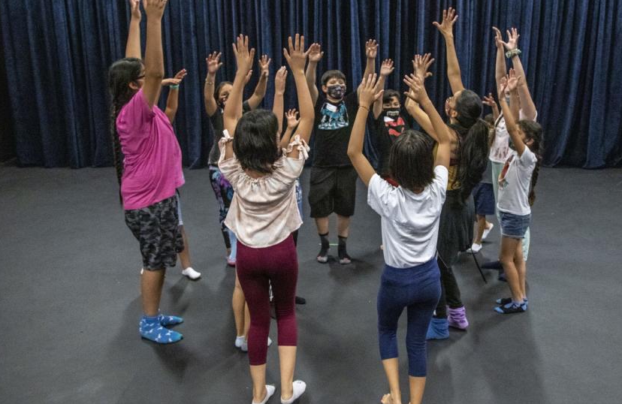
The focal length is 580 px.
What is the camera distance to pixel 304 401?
8.08ft

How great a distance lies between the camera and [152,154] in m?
2.74

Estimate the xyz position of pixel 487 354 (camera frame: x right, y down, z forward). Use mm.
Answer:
(865, 747, 2804)

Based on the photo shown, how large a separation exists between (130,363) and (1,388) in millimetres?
557

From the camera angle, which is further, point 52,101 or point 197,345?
point 52,101

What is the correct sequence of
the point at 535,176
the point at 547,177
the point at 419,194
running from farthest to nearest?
the point at 547,177
the point at 535,176
the point at 419,194

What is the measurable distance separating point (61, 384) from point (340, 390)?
127cm

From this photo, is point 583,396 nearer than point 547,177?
Yes

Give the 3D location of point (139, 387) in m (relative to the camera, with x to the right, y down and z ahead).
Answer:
(-0.77, 0.84, 2.61)

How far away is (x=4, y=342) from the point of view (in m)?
3.02

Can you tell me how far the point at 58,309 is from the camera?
134 inches

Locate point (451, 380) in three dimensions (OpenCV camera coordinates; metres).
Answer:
(0.63, 0.81, 2.59)

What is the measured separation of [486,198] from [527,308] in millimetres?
1031

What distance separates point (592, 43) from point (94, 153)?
6345 millimetres

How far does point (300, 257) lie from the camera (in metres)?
4.18

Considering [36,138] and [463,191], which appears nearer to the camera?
[463,191]

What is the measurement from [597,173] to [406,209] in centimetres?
550

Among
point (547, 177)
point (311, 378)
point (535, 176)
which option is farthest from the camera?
point (547, 177)

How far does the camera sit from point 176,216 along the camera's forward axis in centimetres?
291

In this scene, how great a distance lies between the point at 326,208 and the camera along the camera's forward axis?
3.96 meters

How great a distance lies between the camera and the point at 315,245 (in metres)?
4.41

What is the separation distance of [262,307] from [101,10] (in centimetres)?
608

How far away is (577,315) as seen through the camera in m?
3.21
